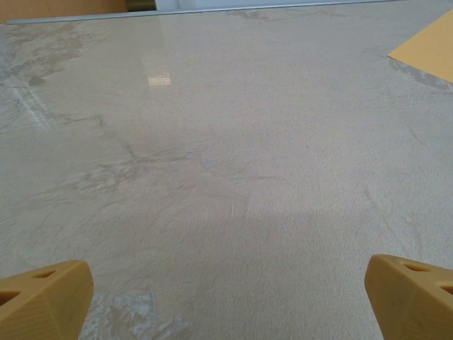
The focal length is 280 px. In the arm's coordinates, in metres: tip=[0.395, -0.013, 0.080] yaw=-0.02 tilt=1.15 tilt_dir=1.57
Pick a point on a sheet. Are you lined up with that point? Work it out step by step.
Sheet: pixel (429, 49)
Where the gripper would land if lowered vertically: (228, 312)
Gap right in the picture ≈ 0.212 m
Gap up in the picture ≈ 0.249 m
Picture right, in the arm's axes = (cos(yaw), sin(yaw)) = (cos(-0.02), sin(-0.02)) = (1.000, -0.020)
Picture up, in the arm's axes = (-sin(yaw), cos(yaw)) = (0.020, 1.000)
Move = gap right × picture right + gap up × picture up = 0.212 × (1.000, -0.020) + 0.249 × (0.020, 1.000) = (0.217, 0.245) m
Target = tip + move = (0.395, -0.013) + (0.217, 0.245) = (0.612, 0.232) m
Distance to move = √(0.217² + 0.245²) = 0.327 m
Lined up (within 0.02 m)? 0.327 ≥ 0.02, so no
